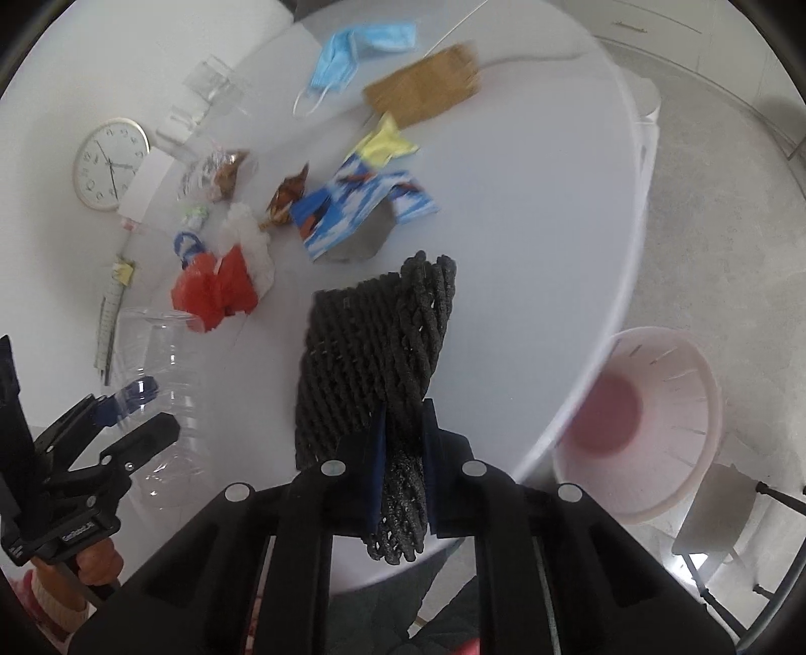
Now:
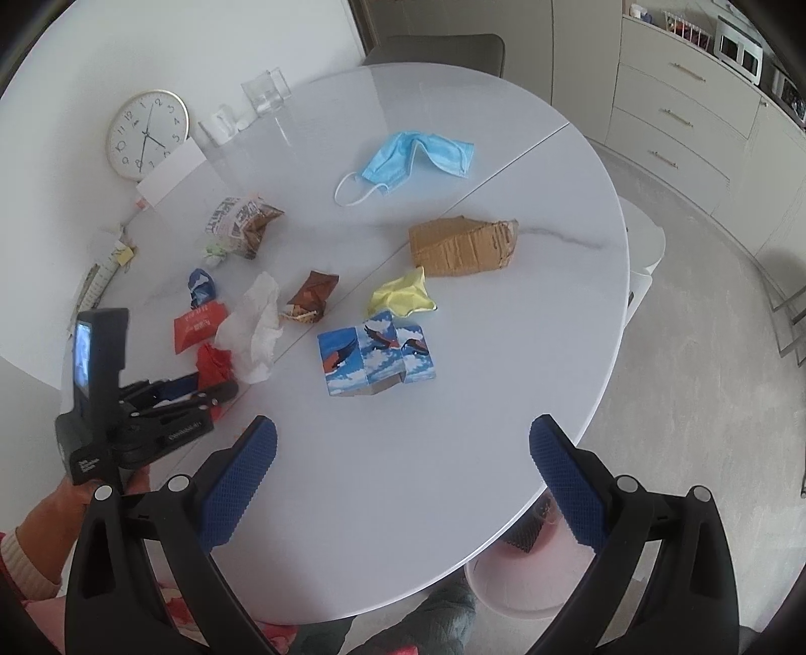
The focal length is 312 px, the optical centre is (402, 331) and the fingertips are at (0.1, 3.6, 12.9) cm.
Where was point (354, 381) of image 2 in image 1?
[337, 234]
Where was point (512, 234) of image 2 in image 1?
[469, 54]
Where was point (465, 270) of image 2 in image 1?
[435, 103]
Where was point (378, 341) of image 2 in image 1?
[352, 183]
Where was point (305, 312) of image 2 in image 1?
[282, 208]
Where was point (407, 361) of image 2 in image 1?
[398, 203]
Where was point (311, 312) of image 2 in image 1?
[287, 206]
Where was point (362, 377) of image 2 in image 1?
[345, 226]
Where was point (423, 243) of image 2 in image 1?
[379, 90]
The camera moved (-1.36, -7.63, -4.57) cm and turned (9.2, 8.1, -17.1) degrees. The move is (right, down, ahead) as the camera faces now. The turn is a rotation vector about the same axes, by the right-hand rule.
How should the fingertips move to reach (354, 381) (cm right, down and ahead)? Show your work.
In image 1: (337, 234)
Lens distortion: small
With the camera's turn undone = (337, 234) rotated by (-9.2, -8.1, 17.1) degrees = (318, 263)
Shift in y = 263 - 381 = -118 px
Pixels from centre = 263 - 331 = -68 px
Depth = (focal length × move down - pixels from centre × move ahead) / shift = (312 × (-7.63) - (-68) × (-4.57)) / (-118) = (-2380.56 - 310.76) / (-118) = -2691.32 / (-118) = 22.8 cm
Right of the camera = (x - centre x) × depth / focal length = (354 - 402) × 22.8 / 312 = -3.5 cm
Down from the camera = (y - centre y) × depth / focal length = (381 - 331) × 22.8 / 312 = 3.7 cm
From the fingertips = (right, down, depth) - fingertips = (-3.5, 3.7, 22.8) - (0.1, 3.6, 12.9) = (-3.6, 0.1, 9.9) cm
If I closed now, would that point be between the fingertips? no
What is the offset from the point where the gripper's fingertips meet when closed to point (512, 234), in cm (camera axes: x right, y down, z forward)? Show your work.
In image 1: (469, 54)
Lens distortion: too large to triangulate
Depth ≈ 24.0 cm
Right of the camera ≈ 9.2 cm
Down from the camera ≈ -8.1 cm
From the fingertips = (right, down, depth) - fingertips = (9.2, -8.1, 24.0) - (0.1, 3.6, 12.9) = (9.1, -11.7, 11.1) cm
If I closed now, would that point be between the fingertips? no
